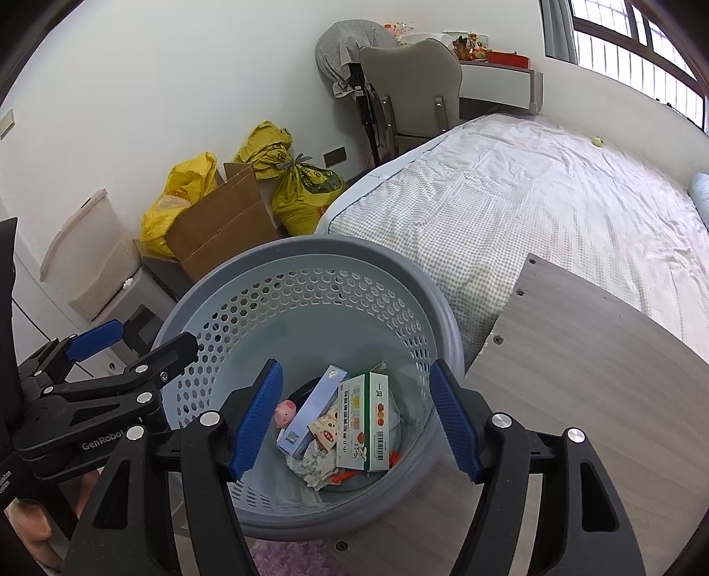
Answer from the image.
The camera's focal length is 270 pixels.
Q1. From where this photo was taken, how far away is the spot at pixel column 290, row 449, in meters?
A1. 0.332 m

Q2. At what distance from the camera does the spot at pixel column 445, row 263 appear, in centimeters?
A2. 38.4 cm

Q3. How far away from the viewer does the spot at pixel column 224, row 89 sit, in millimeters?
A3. 798 mm

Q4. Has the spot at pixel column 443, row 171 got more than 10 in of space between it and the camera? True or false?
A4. true

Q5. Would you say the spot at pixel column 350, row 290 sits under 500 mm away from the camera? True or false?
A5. true

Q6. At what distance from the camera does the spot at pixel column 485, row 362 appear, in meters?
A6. 0.181 m

